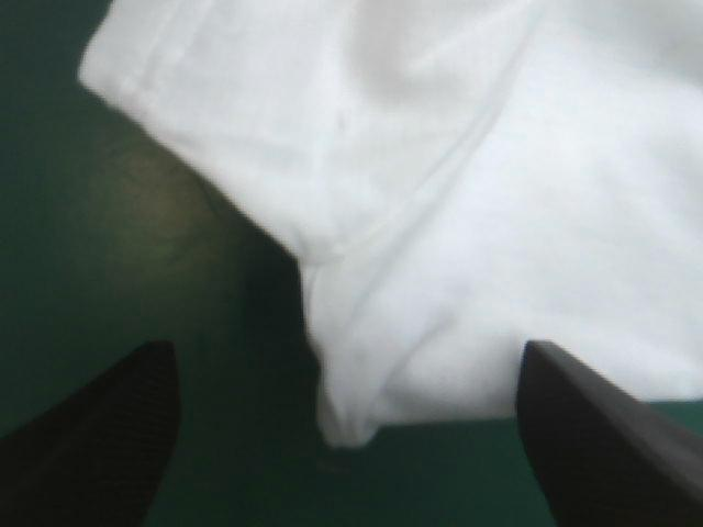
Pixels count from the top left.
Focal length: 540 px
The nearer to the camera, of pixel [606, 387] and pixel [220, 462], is pixel [606, 387].
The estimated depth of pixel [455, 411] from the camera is 5.3 in.
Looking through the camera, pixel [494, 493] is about 5.7 in away.
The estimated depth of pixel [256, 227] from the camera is 5.3 in.
